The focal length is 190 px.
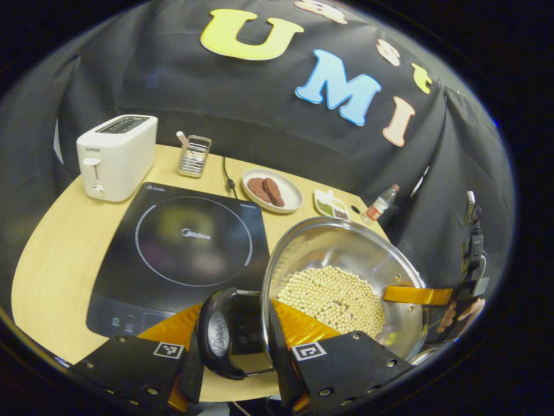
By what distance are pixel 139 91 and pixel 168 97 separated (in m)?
0.128

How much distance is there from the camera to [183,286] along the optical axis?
21.8 cm

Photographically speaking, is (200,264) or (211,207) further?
(211,207)

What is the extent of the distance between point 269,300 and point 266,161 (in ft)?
2.362

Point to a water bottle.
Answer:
[380, 203]

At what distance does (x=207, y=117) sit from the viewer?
22.52 inches

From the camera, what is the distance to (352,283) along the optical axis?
245 millimetres

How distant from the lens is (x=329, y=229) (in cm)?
24.4

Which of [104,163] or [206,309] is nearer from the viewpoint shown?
[206,309]

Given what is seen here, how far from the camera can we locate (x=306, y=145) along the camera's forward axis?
75.9 centimetres

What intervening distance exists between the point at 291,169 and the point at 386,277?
2.211 feet

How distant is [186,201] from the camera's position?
1.173ft

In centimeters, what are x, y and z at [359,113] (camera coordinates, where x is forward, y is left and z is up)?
(67.9, -40.4, 48.0)

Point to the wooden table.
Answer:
[56,266]

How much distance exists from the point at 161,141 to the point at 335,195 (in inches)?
32.27

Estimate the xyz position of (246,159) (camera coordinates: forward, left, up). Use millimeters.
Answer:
(746, 124, 235)

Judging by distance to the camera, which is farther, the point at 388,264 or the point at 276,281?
the point at 388,264

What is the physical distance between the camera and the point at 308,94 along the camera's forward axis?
23.27 inches

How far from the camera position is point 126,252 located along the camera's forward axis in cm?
20.5
